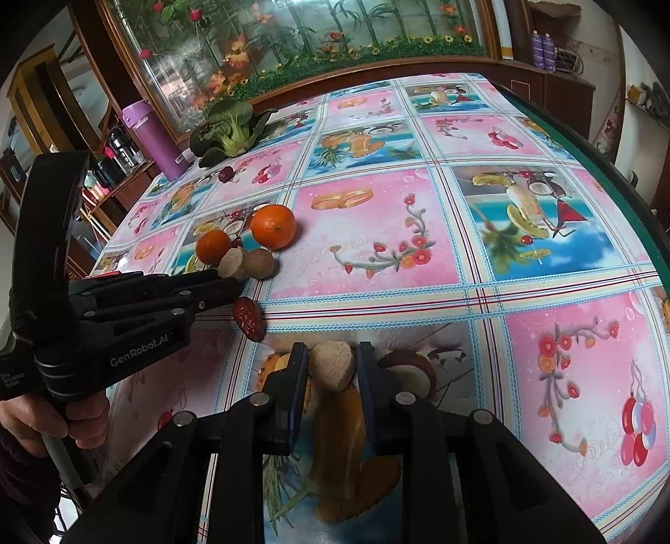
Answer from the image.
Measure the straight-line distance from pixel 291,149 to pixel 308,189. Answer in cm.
~12.9 centimetres
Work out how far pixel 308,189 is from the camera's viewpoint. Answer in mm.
~237 millimetres
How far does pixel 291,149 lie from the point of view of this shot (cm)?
~32.0 centimetres
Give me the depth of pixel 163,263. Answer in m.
~0.254 metres
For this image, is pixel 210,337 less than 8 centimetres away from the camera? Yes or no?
no
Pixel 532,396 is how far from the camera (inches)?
~3.4 inches
